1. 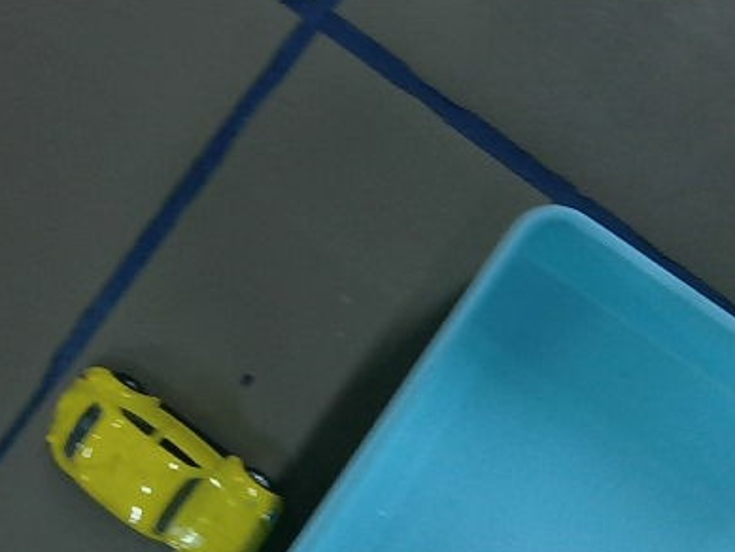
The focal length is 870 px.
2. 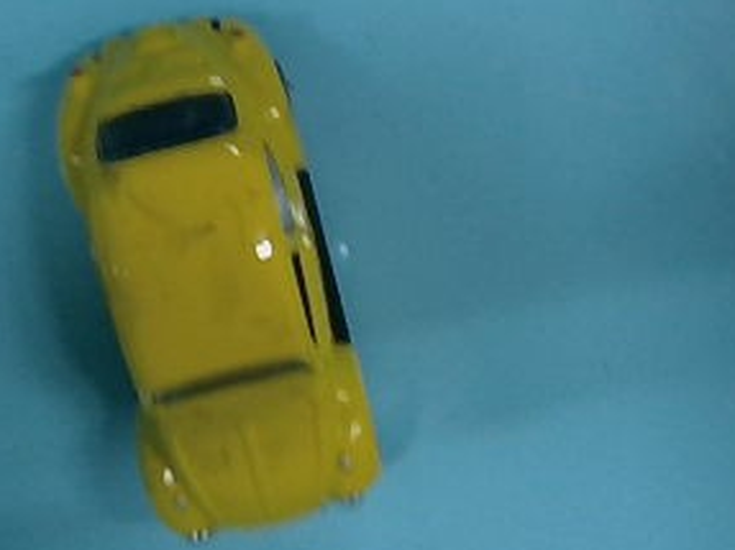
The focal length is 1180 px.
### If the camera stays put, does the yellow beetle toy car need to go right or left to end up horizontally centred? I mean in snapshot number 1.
right

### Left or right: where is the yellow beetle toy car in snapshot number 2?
left

